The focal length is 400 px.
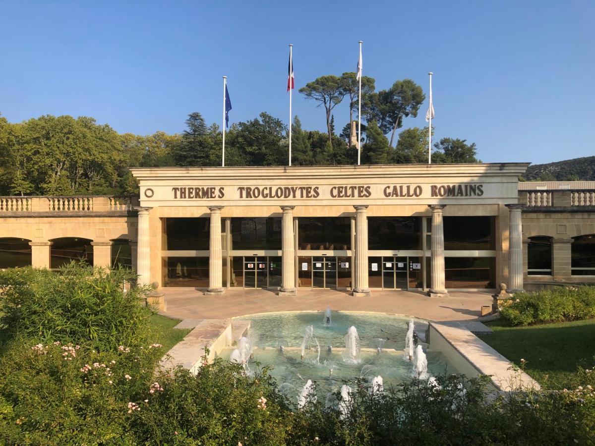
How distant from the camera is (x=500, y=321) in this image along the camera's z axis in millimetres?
18438

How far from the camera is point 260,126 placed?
225ft

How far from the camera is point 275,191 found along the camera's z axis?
2916 centimetres

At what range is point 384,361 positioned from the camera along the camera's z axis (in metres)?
14.5

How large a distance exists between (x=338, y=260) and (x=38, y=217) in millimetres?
23569

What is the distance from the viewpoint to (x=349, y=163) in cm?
6216

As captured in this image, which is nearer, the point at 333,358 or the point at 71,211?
the point at 333,358

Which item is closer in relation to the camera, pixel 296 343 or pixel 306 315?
pixel 296 343

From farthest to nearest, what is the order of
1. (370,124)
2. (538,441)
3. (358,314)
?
(370,124) → (358,314) → (538,441)

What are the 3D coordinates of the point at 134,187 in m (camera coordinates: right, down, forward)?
(-25.89, -5.71, 63.44)

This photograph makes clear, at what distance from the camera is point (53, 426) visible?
7.02 m

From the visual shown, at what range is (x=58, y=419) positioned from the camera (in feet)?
23.4

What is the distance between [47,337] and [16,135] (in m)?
51.8

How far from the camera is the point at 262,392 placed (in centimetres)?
795

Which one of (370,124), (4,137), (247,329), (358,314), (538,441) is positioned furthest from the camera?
(370,124)

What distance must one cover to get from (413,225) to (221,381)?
24.0m

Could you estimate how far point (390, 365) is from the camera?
1412 cm

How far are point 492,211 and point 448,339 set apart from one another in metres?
16.2

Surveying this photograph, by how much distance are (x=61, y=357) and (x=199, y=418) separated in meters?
4.31

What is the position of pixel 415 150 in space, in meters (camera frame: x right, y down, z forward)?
(20.31, -12.39, 68.56)

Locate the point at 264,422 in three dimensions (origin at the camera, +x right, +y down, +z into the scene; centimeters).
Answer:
(-61, 365, 728)

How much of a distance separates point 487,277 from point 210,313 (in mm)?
19978
